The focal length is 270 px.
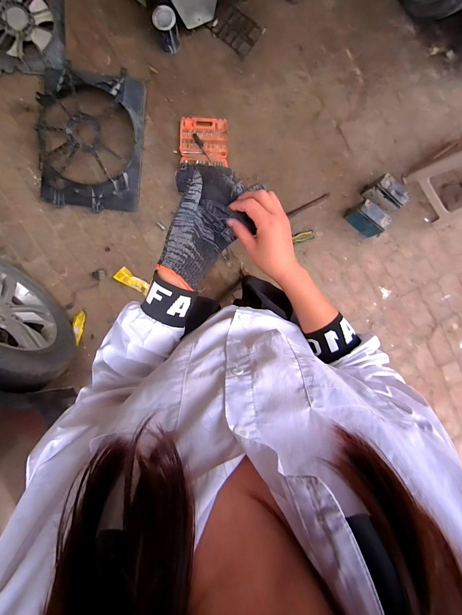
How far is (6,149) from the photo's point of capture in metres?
1.37

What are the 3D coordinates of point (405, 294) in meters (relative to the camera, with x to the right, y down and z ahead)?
(0.987, -0.072, 1.503)

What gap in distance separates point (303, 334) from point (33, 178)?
159.5 cm

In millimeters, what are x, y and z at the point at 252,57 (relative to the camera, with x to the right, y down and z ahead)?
(113, -1299, 1381)

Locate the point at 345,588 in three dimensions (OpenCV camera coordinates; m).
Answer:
(0.060, 0.147, 0.140)

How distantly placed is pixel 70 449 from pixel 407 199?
63.42 inches

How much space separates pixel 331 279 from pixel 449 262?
0.68 m

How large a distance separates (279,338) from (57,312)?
1.44 metres

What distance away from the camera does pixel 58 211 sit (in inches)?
54.32

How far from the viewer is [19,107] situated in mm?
1335

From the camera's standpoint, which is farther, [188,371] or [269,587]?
[188,371]

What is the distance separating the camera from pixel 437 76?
4.645 feet

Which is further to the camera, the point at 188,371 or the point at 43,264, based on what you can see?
the point at 43,264

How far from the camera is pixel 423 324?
1552 millimetres

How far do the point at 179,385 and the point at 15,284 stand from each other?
137.8cm

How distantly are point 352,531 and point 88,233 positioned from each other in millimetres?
1617

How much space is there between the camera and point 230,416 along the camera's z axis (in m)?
0.24

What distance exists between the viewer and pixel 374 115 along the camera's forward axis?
4.565ft

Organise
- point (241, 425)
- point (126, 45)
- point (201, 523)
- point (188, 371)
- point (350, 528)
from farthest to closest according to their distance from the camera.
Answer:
1. point (126, 45)
2. point (188, 371)
3. point (241, 425)
4. point (201, 523)
5. point (350, 528)

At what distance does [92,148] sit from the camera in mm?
1271

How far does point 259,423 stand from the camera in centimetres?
23.3

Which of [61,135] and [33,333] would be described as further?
[61,135]

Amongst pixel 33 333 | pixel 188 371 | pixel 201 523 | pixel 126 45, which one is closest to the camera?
pixel 201 523
